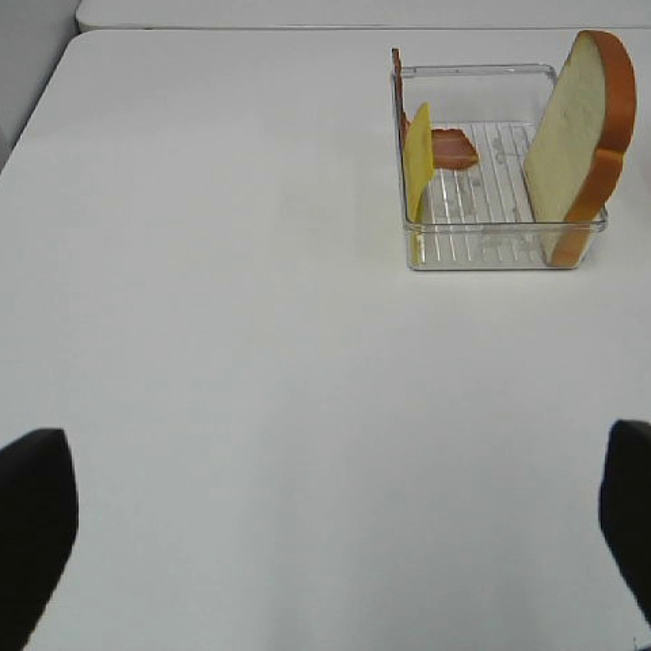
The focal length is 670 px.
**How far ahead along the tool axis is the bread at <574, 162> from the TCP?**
roughly 33.6cm

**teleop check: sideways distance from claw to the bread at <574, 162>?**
right by 15.9cm

